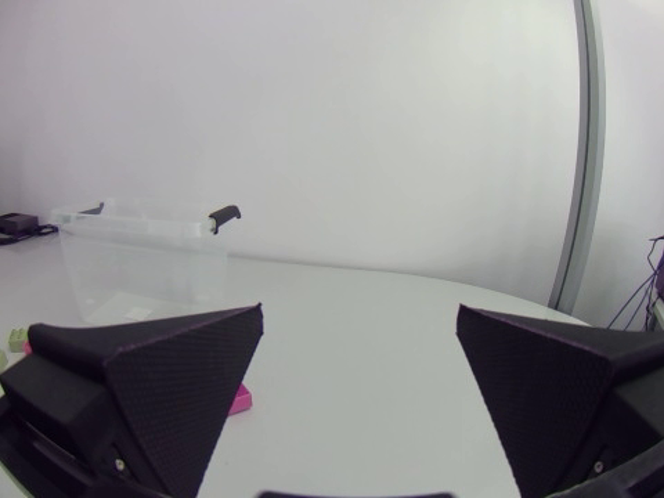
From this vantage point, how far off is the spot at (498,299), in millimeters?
~648 mm
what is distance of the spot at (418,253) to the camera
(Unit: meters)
~0.807 m
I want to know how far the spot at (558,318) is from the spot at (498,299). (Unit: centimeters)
~15.3 cm
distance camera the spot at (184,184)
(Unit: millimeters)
~776 mm
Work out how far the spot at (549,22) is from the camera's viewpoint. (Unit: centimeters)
~60.5 cm
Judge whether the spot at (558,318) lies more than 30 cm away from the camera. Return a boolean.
true
